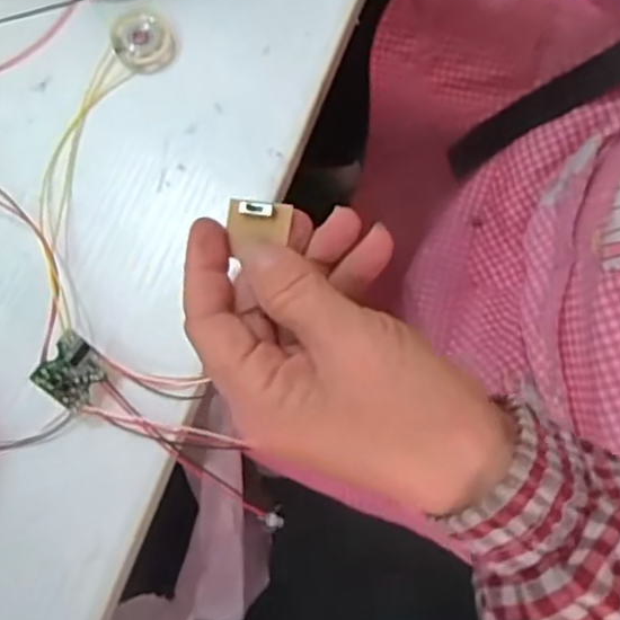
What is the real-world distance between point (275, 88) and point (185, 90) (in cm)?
4.1

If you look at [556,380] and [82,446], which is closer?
[82,446]

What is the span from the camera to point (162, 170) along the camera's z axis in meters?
0.32

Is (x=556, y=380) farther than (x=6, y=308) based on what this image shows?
Yes

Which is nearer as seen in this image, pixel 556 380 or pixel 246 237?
pixel 246 237

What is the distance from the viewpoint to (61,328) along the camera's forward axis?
0.29 m

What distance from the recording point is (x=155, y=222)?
31.6 centimetres

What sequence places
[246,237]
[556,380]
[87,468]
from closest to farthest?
[246,237]
[87,468]
[556,380]

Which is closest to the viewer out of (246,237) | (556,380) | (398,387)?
(398,387)

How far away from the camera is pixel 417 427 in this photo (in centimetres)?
22.7

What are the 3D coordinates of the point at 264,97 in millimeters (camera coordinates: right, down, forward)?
(-21, -97, 326)

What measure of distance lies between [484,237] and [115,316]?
1.038ft

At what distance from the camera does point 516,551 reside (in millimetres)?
230

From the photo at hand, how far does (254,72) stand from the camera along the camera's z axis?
0.33 metres

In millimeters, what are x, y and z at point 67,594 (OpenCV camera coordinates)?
(-95, 111, 288)

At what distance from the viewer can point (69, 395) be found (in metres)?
0.28

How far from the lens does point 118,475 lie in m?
0.30

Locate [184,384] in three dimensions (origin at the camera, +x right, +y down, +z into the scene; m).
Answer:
(-0.052, 0.031, 0.301)

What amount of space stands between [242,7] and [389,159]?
0.923 ft

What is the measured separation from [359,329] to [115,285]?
0.13 meters

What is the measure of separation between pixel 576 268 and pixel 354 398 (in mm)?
234

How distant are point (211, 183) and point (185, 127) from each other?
29 mm

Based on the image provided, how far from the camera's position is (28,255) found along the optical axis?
313 mm
